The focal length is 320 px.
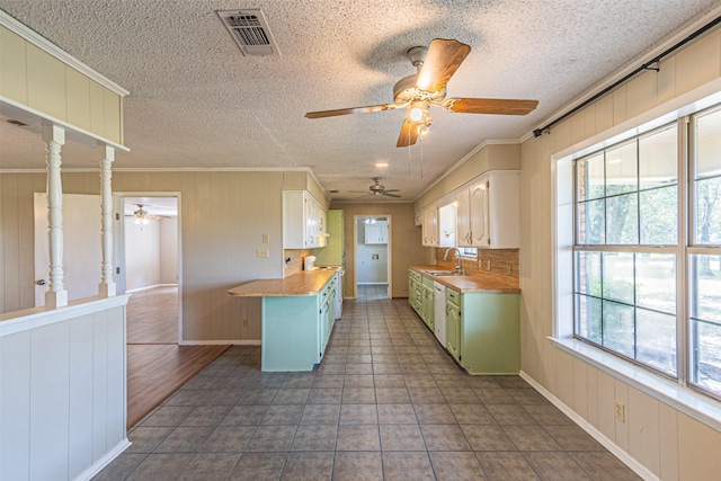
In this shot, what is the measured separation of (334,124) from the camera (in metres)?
2.89

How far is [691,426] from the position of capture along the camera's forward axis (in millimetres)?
1617

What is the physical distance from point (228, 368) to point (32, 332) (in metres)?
2.15

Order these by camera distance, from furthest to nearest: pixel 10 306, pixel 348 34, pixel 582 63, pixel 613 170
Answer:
pixel 10 306
pixel 613 170
pixel 582 63
pixel 348 34

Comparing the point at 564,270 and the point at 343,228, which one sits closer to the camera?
the point at 564,270

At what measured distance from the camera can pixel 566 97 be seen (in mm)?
2381

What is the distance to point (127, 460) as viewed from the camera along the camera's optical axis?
6.82ft

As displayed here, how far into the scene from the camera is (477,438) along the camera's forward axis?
2.27m

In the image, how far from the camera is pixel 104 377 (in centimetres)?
206

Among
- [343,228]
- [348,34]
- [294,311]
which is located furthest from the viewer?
[343,228]

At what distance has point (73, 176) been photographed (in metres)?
4.39

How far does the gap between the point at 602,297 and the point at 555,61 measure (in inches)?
67.6

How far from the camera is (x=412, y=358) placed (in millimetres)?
3822

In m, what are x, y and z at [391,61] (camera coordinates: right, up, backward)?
(0.18, 1.04, -1.88)

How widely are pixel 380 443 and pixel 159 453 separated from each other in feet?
4.81

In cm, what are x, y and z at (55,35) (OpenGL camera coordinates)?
(-154, 104, -164)

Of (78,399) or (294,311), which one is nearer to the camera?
(78,399)

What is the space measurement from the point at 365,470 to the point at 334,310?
10.4 ft

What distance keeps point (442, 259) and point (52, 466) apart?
5.82m

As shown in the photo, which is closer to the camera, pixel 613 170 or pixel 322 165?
pixel 613 170

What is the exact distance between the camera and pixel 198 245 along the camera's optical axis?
14.5 feet

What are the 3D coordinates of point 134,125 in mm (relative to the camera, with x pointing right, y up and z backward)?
(-2005, 1020, -2881)

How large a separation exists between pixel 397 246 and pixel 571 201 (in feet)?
17.7
